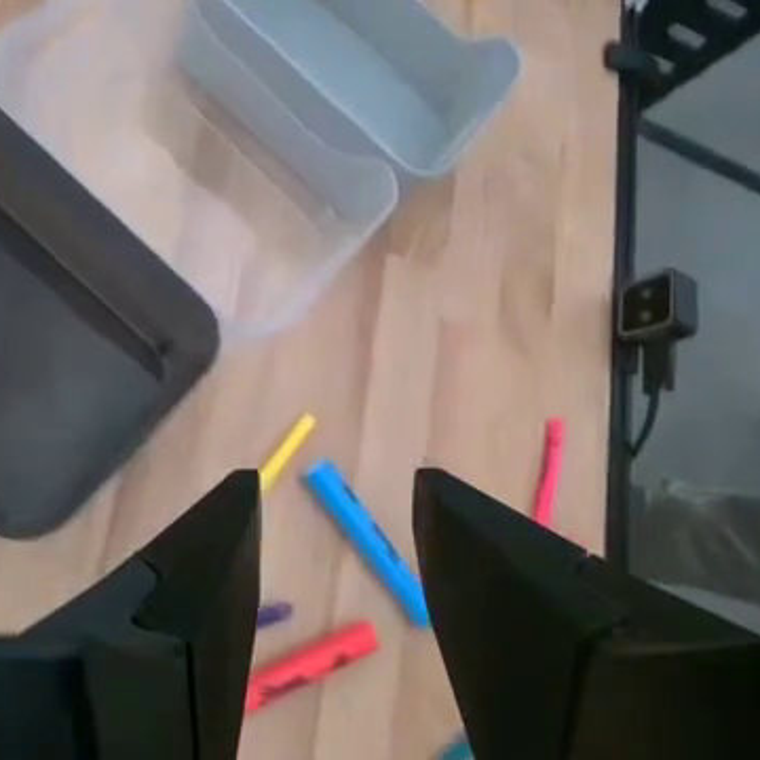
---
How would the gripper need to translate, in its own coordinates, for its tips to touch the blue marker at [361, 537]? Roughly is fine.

Right: 0.04 metres, down: 0.16 metres and forward: 0.25 metres

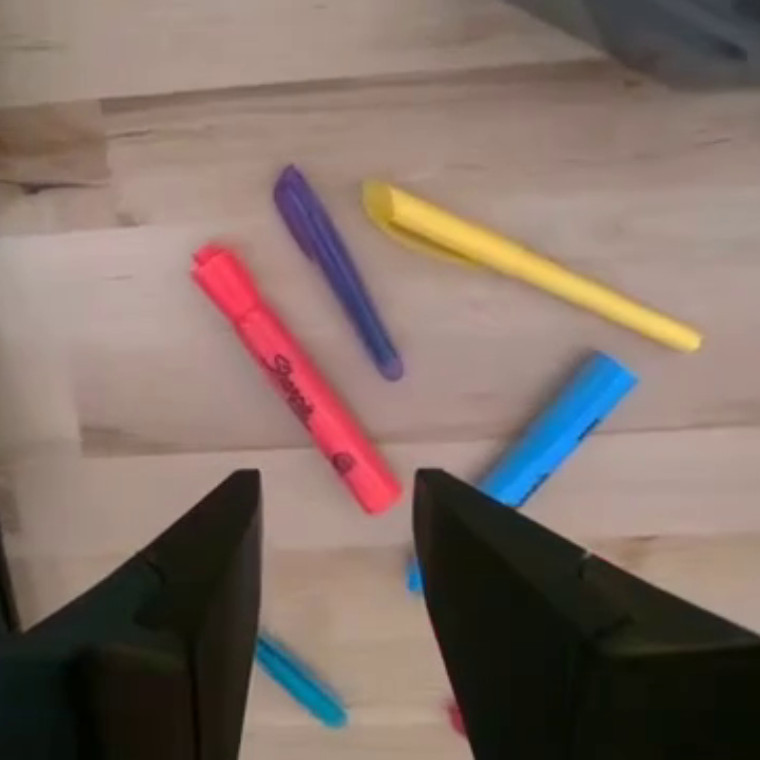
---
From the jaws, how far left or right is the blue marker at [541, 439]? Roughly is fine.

Right: 0.09 metres

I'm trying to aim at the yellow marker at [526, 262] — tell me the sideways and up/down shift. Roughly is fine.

Right: 0.08 metres and up: 0.01 metres

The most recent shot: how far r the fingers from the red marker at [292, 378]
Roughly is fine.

~0.16 metres

